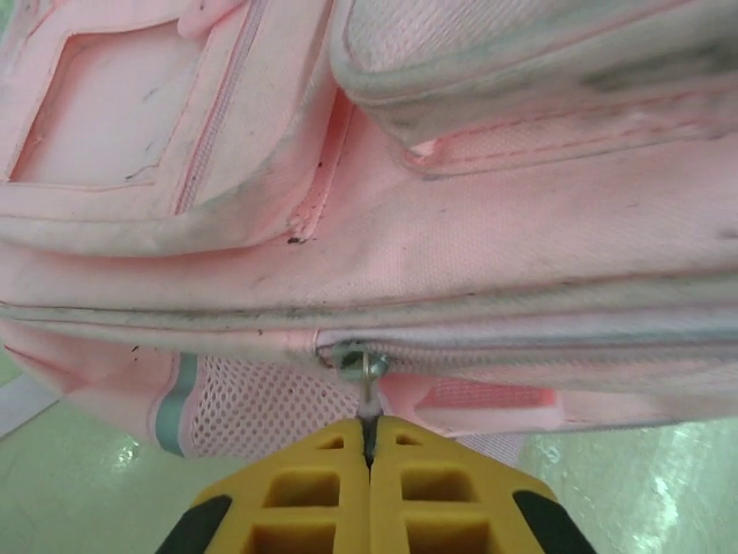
- How much distance separates the camera from point x=238, y=510?
- 60 millimeters
- How far are point x=573, y=141 and point x=560, y=436 from each other?
- 151 millimeters
- How far is point x=422, y=438 from me, looking through this camera?
- 80 millimeters
- Point x=16, y=407 closer than 430 millimeters to the lens? Return a boolean.
- true
